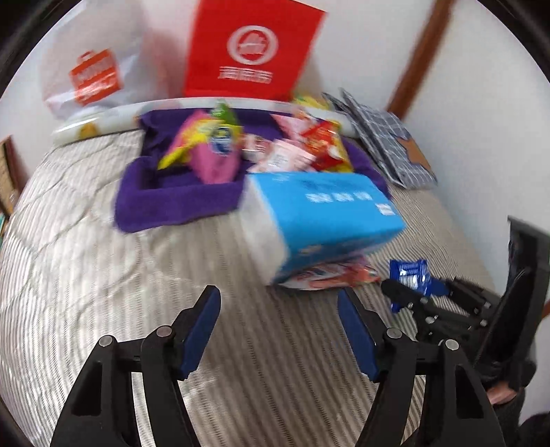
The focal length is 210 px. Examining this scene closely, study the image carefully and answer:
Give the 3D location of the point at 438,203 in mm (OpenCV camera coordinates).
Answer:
(411, -56, 425)

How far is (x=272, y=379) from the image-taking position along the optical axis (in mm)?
126

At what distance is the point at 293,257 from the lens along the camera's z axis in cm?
14.5

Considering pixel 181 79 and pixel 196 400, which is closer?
pixel 196 400

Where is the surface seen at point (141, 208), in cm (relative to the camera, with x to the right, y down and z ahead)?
(-11.9, -1.5, 16.4)

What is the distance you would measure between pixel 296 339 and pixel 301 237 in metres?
0.082

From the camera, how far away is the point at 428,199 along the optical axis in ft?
1.354

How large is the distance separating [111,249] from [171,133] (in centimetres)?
20.7

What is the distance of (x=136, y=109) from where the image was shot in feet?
0.839

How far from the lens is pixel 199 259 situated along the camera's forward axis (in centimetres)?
17.8

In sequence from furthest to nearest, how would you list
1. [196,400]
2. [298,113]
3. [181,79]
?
1. [181,79]
2. [298,113]
3. [196,400]

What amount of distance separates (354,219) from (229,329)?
13.7 cm

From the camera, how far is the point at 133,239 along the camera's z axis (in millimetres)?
169

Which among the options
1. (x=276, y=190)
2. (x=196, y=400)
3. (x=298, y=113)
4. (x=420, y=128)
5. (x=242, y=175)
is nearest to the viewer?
(x=196, y=400)

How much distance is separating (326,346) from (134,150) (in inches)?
13.43

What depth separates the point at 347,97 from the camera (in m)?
0.432

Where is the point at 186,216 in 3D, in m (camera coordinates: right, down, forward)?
(-0.083, -0.007, 0.187)

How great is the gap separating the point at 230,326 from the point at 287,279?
60 mm

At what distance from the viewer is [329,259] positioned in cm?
18.0

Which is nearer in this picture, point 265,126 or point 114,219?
point 114,219

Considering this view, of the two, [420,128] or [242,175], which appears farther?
[420,128]

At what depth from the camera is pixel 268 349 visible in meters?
0.141

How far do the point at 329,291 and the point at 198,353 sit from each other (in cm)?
14.3
